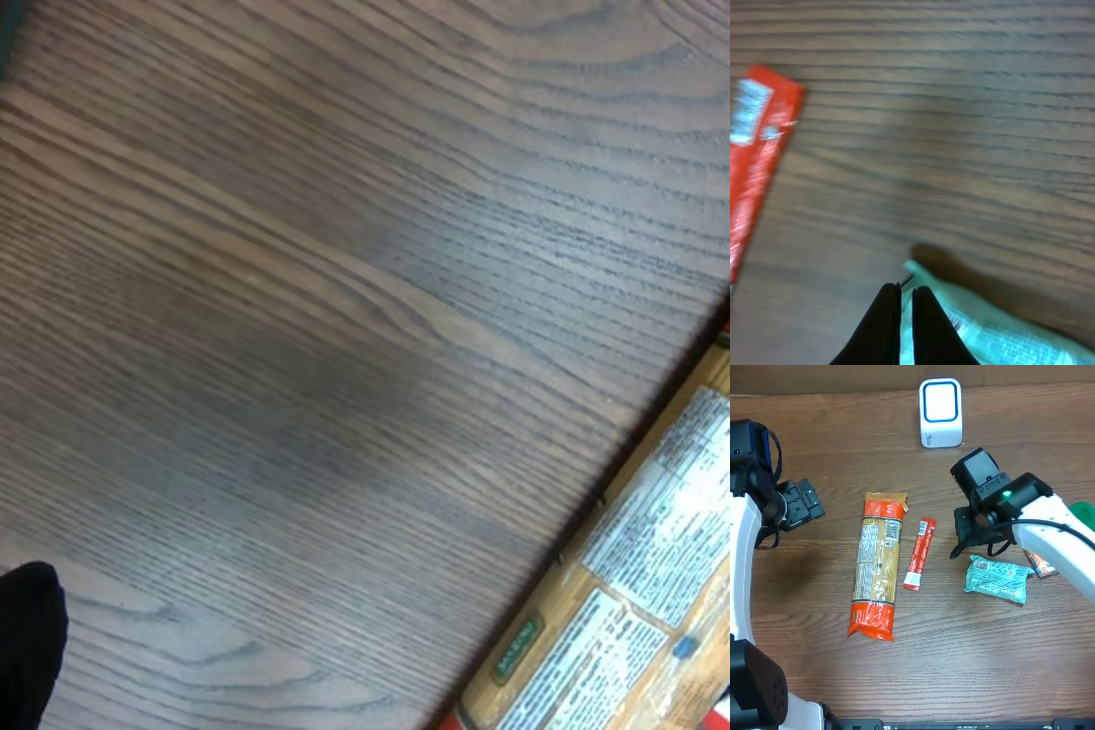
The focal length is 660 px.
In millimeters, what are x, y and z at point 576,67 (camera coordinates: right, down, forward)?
(76, -107, 231)

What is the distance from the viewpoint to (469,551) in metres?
0.268

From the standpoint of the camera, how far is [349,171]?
0.789 ft

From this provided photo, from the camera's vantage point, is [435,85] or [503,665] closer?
[435,85]

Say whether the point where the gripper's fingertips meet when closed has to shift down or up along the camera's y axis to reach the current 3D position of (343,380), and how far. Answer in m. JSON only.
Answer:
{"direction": "up", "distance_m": 0.028}

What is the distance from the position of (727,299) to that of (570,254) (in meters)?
0.064

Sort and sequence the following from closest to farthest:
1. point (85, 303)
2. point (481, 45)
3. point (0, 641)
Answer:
1. point (0, 641)
2. point (481, 45)
3. point (85, 303)

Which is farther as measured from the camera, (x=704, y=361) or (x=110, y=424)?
(x=110, y=424)

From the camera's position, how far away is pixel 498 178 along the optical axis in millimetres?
240

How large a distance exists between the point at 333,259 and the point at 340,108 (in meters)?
0.053

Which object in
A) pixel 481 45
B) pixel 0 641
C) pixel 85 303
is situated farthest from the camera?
pixel 85 303

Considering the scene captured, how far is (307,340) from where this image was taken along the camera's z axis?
9.96 inches

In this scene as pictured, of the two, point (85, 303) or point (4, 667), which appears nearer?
point (4, 667)

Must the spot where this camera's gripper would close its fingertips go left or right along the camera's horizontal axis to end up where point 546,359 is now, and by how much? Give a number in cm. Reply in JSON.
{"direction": "right", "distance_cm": 6.6}

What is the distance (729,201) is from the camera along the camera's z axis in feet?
0.783

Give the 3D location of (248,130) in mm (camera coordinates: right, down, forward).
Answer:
(-41, -84, 239)

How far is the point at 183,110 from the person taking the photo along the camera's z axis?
0.782 feet

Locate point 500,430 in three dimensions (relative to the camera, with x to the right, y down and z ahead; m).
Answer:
(0.053, 0.026, 0.258)

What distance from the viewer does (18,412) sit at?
0.262 metres

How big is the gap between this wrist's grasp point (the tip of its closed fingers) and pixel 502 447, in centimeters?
17.1

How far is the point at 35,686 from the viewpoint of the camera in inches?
3.60

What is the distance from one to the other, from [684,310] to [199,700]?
0.845 ft

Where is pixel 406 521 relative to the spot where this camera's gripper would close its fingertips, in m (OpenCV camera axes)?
(0.013, 0.030, 0.171)

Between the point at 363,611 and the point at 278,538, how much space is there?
48 millimetres

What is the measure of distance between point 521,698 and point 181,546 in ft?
0.483

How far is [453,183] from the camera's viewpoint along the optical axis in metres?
0.240

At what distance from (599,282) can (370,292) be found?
8.7 centimetres
